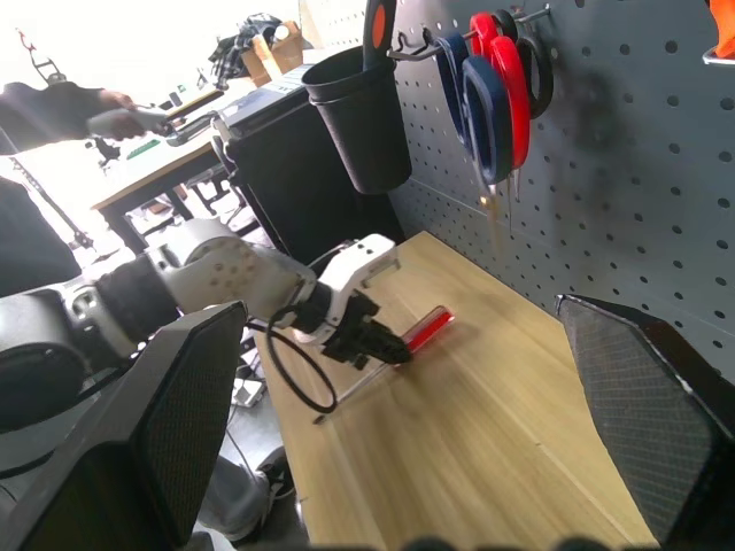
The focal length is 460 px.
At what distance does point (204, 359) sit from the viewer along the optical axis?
0.267 ft

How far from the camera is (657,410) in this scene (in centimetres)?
7.0

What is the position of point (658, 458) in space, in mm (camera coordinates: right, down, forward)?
(47, 29, 70)

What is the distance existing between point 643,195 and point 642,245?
0.04m

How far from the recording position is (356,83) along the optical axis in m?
0.35

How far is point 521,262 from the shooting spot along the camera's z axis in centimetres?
43.4

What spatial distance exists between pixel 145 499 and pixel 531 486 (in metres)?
0.32

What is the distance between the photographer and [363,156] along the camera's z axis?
15.73 inches

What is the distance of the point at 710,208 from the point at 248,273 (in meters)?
0.28

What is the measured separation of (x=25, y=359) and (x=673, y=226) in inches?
14.75

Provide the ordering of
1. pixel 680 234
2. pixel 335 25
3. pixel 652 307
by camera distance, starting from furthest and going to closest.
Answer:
pixel 335 25
pixel 652 307
pixel 680 234

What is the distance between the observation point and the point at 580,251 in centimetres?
33.5

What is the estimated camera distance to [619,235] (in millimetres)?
287

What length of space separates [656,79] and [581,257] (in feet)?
0.51

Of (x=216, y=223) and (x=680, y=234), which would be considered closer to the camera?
(x=680, y=234)

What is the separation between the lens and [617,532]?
277 mm

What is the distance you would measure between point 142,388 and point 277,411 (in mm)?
456

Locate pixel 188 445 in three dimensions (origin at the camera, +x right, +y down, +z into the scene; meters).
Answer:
(-0.028, 0.028, 0.073)

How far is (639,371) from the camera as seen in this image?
7.5 centimetres

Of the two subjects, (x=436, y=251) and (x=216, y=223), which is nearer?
(x=216, y=223)

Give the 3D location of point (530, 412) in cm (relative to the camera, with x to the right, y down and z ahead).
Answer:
(13.6, 11.0, 36.4)

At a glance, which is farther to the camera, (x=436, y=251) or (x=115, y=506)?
(x=436, y=251)

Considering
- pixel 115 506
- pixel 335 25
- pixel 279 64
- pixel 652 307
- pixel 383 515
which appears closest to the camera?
pixel 115 506
